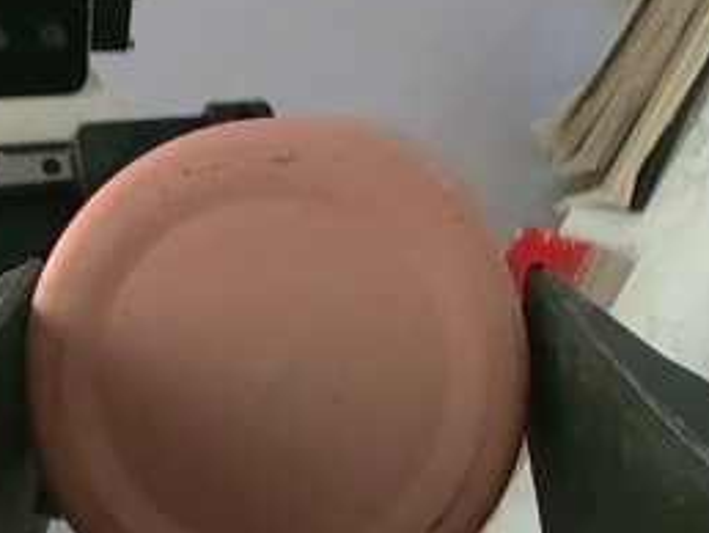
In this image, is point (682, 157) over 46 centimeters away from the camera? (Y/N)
Y.
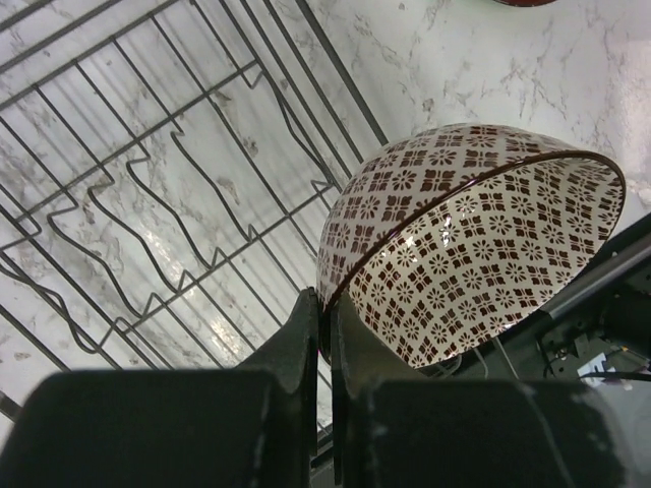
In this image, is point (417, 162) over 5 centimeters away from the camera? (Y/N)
Y.
